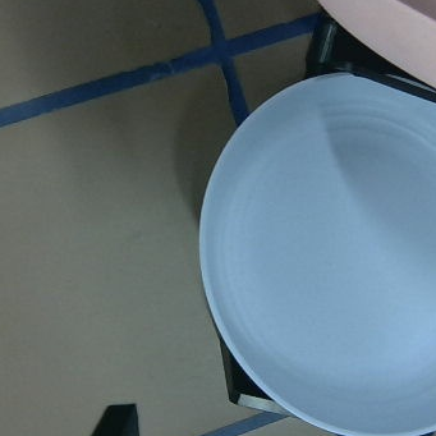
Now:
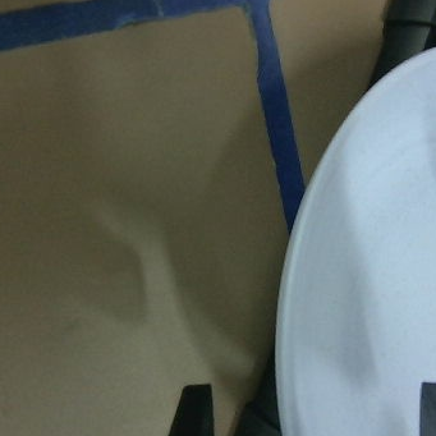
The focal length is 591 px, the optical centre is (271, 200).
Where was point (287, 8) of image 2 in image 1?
[243, 60]
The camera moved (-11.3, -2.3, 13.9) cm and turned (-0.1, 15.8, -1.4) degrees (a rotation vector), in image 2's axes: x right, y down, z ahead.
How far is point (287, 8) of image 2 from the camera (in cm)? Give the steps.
Same point in image 1: (243, 60)
Lens distortion: small
With the camera's turn undone = (243, 60) rotated by (0.1, -15.8, 1.4) degrees = (77, 49)
Disparity in x = 77 − 287 = -210 px
Pixels from centre = 77 − 271 = -194 px
Depth = (focal length × move right − pixels from centre × move ahead) ÷ disparity = (591 × (-11.3) − (-194) × 13.9) ÷ (-210) = (-6678.3 − (-2696.6)) ÷ (-210) = -3981.7 ÷ (-210) = 19.0 cm
